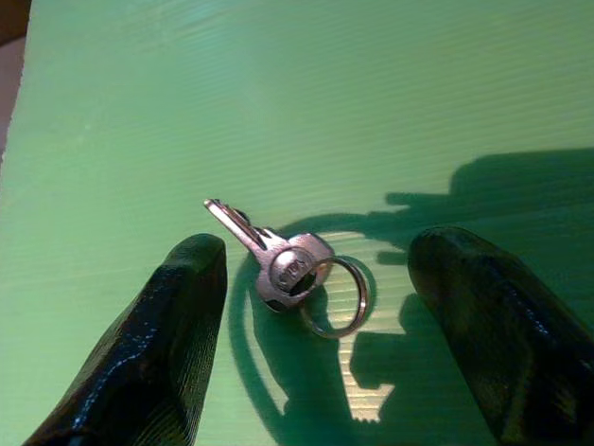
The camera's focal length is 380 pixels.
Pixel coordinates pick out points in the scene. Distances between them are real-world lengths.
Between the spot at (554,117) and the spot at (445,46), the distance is 1.6 in.
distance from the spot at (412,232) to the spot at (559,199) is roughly 1.5 in
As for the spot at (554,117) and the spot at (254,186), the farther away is the spot at (254,186).
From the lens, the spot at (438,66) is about 4.8 in away.
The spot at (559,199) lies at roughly 4.0 in from the camera.
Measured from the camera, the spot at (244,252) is 5.1 in away.
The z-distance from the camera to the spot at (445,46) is 4.9 in.
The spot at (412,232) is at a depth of 4.4 in.
